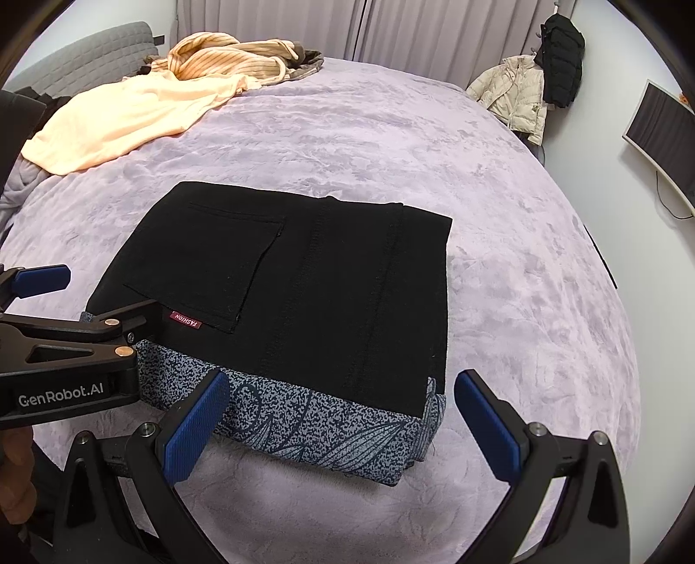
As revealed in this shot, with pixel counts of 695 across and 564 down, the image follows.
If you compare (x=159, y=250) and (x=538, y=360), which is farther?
(x=538, y=360)

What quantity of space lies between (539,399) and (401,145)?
0.431m

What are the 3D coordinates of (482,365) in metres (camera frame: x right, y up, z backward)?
(0.119, -0.059, -0.197)

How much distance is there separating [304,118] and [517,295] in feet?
1.518

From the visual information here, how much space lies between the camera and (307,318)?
0.492 feet

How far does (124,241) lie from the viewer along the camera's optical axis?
0.233m

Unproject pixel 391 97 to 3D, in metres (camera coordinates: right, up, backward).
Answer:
(0.147, 0.578, -0.612)

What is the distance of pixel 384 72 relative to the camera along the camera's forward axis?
2.929 feet

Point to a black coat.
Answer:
[563, 59]

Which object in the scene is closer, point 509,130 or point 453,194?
point 453,194

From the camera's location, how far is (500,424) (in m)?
0.068

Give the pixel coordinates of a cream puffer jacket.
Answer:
(515, 93)

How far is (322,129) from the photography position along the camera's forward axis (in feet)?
1.321

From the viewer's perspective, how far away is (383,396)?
130 millimetres

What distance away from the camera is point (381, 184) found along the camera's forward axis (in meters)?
0.329

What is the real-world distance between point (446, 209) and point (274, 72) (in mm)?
806

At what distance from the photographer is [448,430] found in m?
0.166

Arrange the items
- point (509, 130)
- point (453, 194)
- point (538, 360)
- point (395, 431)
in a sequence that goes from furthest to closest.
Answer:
1. point (509, 130)
2. point (453, 194)
3. point (538, 360)
4. point (395, 431)

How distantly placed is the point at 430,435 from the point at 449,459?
4.6 cm
